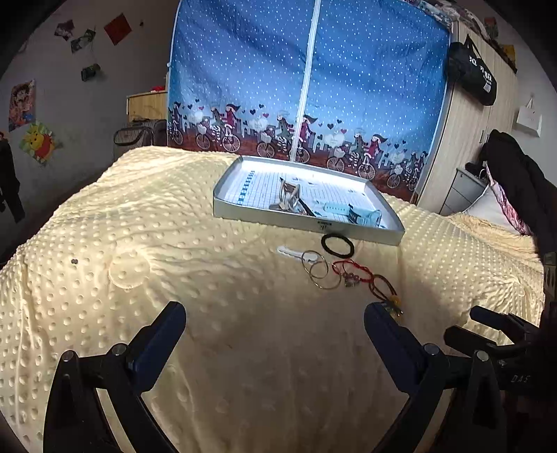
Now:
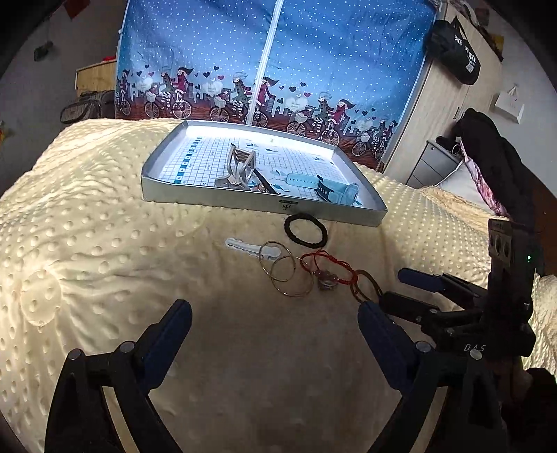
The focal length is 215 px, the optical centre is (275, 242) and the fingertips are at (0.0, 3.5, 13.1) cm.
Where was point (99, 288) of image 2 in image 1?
[185, 267]
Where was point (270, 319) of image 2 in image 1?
[308, 301]
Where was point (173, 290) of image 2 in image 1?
[241, 273]
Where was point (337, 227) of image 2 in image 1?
[363, 244]
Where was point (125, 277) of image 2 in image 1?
[205, 262]
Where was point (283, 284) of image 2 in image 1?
[318, 280]
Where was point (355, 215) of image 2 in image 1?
[377, 234]
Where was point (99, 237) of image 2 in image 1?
[183, 236]
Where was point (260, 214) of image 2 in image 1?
[303, 232]
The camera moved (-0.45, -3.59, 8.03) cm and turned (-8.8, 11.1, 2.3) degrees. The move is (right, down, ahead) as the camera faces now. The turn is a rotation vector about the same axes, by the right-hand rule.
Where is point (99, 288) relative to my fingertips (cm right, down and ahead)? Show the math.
Same point in image 1: (185, 267)
Lens distortion: too large to triangulate
Depth ≈ 12.3 cm
Right of the camera ≈ -13.8 cm
Down from the camera ≈ 3.5 cm
From the fingertips = (right, down, depth) - fingertips = (-13.8, 3.5, 12.3) - (0.0, 3.5, 13.1) = (-13.8, 0.0, -0.8) cm
Between the fingers? no
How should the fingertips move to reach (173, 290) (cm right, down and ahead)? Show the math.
Same point in image 1: (241, 273)
Lens distortion: too large to triangulate
Depth ≈ 15.3 cm
Right of the camera ≈ -8.0 cm
Down from the camera ≈ 3.7 cm
From the fingertips = (right, down, depth) - fingertips = (-8.0, 3.7, 15.3) - (0.0, 3.5, 13.1) = (-8.0, 0.2, 2.2) cm
Between the fingers? no
